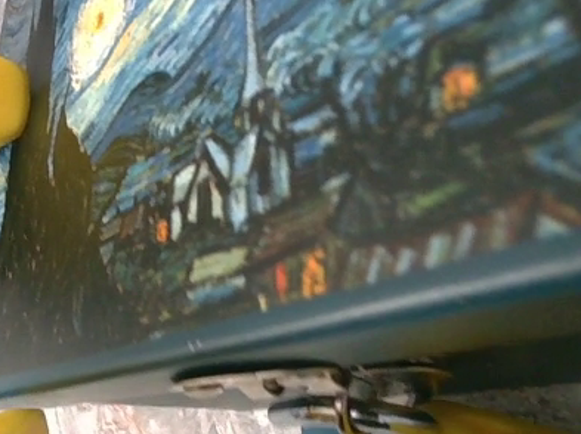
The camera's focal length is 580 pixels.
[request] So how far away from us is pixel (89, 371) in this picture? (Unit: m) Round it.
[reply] Maybe 0.07 meters.
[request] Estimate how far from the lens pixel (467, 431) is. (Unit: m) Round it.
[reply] Maybe 0.08 meters.
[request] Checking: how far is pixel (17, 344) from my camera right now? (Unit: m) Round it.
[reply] It's about 0.09 meters away.
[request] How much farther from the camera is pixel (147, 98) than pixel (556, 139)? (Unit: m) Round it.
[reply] Something like 0.04 meters.
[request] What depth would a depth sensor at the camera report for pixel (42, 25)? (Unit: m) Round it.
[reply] It's roughly 0.12 meters from the lens.
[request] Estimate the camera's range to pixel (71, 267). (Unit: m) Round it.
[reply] Pixel (71, 267) sits about 0.08 meters away.
